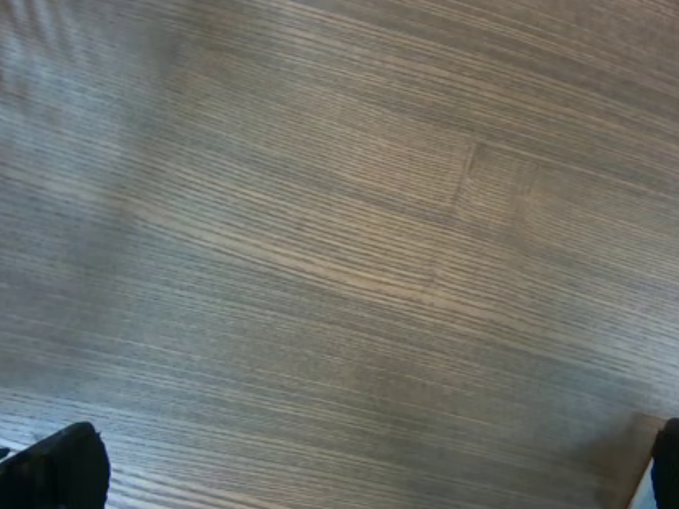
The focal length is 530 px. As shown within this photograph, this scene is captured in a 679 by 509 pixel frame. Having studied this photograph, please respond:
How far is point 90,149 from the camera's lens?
28.1 centimetres

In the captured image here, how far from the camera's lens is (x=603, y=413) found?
11.61 inches

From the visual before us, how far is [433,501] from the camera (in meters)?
0.290

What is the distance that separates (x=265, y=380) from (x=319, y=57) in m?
0.175

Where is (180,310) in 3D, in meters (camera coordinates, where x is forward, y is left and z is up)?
(0.283, 0.082, -0.030)

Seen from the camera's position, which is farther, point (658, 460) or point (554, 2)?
point (554, 2)

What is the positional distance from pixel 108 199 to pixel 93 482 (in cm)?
21.6

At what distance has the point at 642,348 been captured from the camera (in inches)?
11.66

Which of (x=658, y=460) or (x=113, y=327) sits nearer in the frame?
(x=658, y=460)

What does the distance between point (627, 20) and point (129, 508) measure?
15.21 inches

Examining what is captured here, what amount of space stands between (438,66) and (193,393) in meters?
0.220

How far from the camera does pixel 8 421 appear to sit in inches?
11.00

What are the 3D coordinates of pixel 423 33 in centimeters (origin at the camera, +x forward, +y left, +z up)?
(29.0, -4.7, 12.1)

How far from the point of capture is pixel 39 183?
0.917 ft

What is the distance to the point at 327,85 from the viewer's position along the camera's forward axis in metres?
0.287

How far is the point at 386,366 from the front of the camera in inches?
11.36

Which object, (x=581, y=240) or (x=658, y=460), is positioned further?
(x=581, y=240)

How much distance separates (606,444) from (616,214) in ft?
0.443

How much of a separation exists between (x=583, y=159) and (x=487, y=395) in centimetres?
14.6

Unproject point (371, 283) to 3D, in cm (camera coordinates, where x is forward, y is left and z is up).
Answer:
(28.8, -1.8, -1.6)

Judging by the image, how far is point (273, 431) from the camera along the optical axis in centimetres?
28.6
